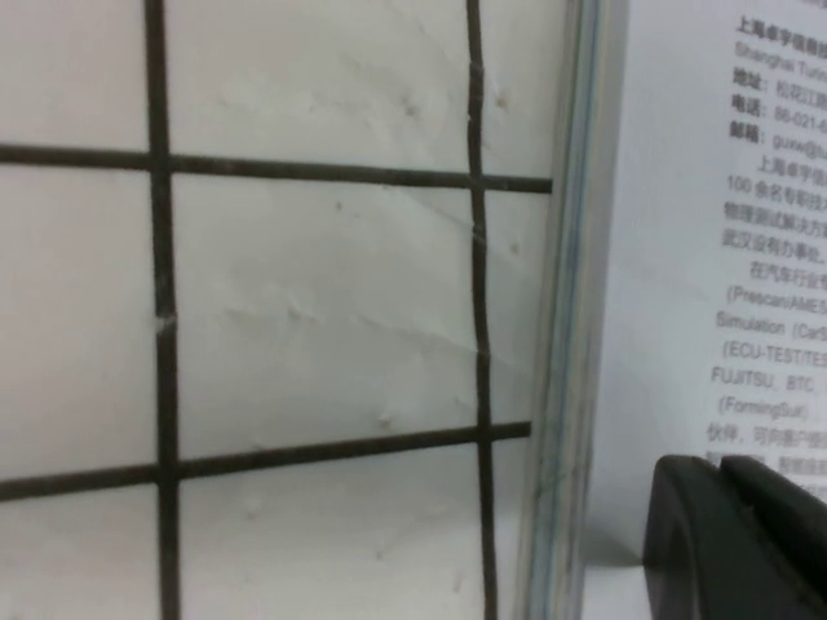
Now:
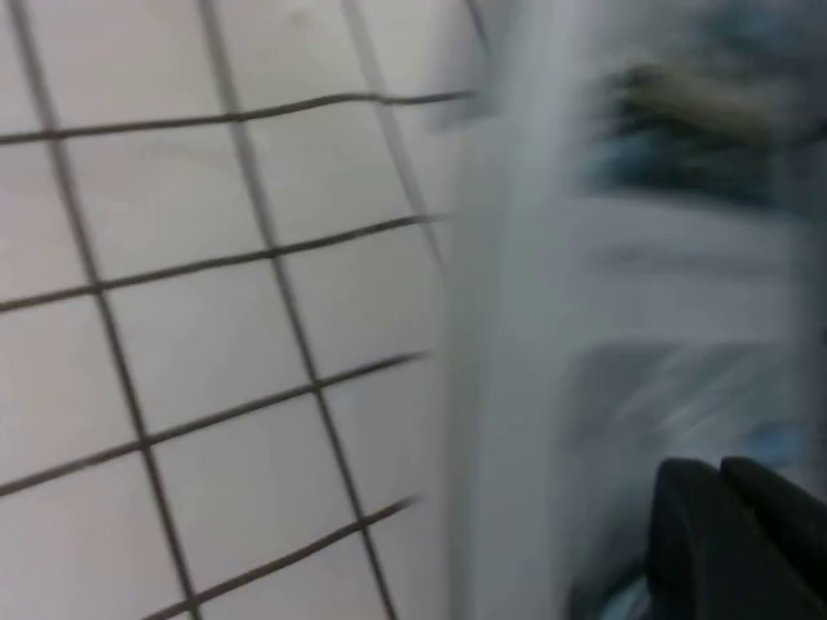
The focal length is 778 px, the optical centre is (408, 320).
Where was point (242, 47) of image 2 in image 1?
out of view
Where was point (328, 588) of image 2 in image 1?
hidden
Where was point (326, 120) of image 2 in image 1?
out of view
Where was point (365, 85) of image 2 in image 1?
out of view
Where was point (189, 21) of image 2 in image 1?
out of view
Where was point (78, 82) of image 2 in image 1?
out of view
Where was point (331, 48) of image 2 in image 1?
out of view
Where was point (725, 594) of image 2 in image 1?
on the gripper
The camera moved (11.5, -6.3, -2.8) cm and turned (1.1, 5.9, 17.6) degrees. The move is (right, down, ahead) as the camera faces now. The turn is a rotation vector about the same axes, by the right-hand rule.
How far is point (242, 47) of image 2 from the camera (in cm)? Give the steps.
Match in image 1: out of view, so can't triangulate
Estimated depth ≈ 28.9 cm
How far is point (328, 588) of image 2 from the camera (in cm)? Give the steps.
Match in image 1: hidden, so can't triangulate
Estimated depth ≈ 25.4 cm
